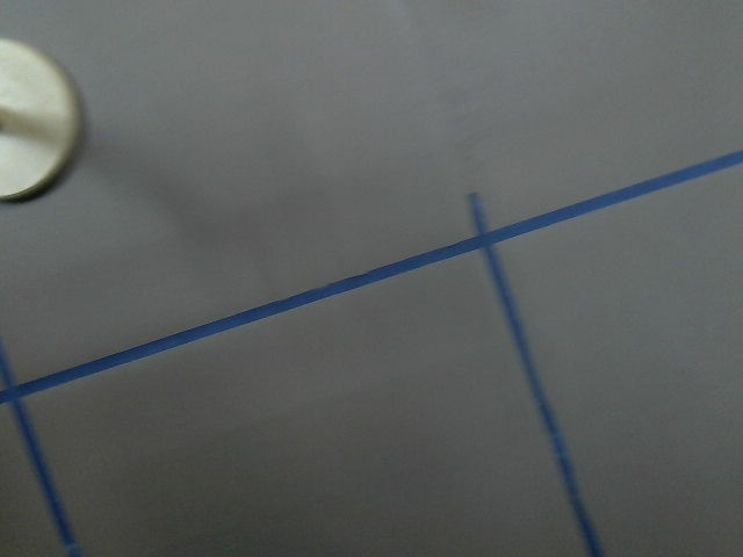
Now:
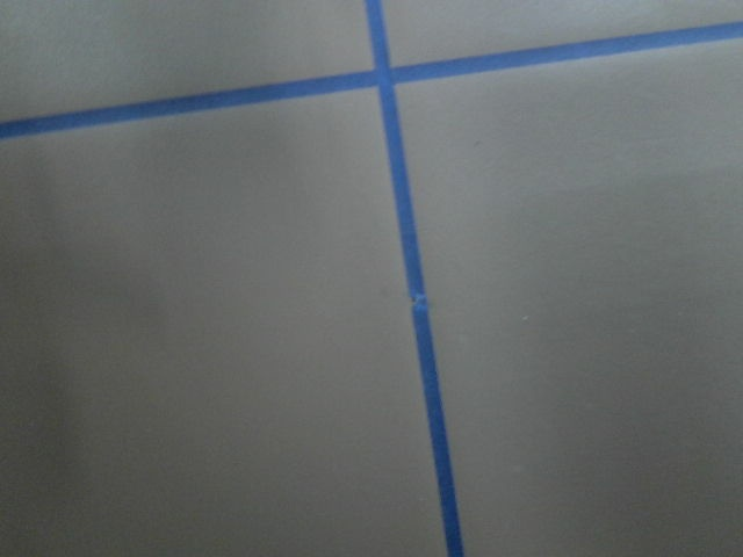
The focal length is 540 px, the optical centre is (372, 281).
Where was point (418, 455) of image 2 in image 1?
out of view
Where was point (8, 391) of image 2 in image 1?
out of view
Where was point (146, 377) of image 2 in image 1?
out of view
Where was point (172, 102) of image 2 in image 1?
out of view
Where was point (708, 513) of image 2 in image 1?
out of view
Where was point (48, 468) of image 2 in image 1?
out of view
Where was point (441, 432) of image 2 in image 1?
out of view
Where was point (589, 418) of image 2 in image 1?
out of view
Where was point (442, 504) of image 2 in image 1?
out of view
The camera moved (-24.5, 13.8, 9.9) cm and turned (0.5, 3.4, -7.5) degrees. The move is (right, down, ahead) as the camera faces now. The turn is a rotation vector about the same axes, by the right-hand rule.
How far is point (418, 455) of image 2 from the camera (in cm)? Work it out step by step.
In image 1: out of view, so can't triangulate
Estimated depth ≈ 32.5 cm
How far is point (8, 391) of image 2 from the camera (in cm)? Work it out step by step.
In image 1: out of view, so can't triangulate
Estimated depth ≈ 31.7 cm
